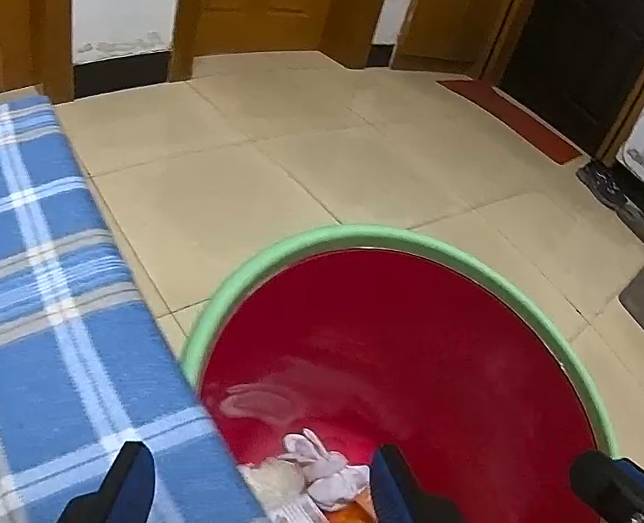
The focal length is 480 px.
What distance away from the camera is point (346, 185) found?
4.433 ft

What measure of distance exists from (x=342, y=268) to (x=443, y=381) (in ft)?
0.425

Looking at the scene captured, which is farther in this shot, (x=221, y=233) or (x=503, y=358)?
(x=221, y=233)

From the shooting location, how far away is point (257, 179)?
4.135 ft

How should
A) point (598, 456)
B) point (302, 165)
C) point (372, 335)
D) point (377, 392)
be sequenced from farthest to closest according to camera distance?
point (302, 165) → point (377, 392) → point (372, 335) → point (598, 456)

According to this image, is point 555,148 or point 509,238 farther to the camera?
point 555,148

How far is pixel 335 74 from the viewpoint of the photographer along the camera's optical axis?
6.521 feet

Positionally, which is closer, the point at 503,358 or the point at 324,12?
the point at 503,358

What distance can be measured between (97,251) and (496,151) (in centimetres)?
190.9

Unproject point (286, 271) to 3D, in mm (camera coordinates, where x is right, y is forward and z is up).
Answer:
(-19, 260, -5)

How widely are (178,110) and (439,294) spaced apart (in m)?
1.353

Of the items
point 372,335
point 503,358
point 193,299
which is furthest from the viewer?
point 193,299

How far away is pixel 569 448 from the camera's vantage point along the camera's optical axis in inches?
9.70

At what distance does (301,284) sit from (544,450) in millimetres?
189

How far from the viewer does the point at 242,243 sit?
1.067m

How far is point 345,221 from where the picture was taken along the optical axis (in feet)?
4.005

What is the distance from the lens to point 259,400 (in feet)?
1.152

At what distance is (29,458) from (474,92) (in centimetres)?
265.2

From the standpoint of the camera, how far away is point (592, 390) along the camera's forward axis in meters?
0.246

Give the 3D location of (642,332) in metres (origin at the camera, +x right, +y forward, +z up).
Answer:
(1.045, 1.282, -0.182)

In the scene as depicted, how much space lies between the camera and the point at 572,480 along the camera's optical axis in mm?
152

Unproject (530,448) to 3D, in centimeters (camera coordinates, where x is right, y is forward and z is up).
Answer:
(14.3, 28.1, -11.9)

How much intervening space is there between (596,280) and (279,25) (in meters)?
1.624
